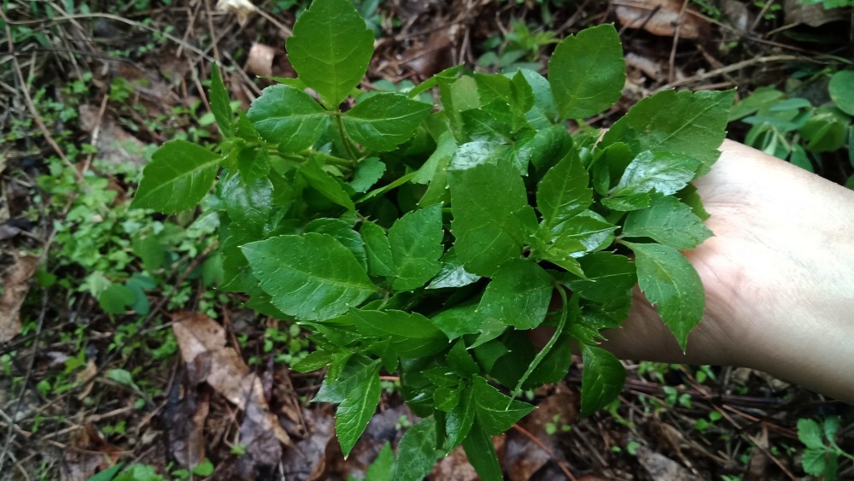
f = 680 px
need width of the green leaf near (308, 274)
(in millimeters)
around 22 millimeters
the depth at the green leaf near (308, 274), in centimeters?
around 17.4 centimeters
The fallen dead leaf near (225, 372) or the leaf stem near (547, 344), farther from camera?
the fallen dead leaf
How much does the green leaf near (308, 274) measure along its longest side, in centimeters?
around 3.5 centimeters
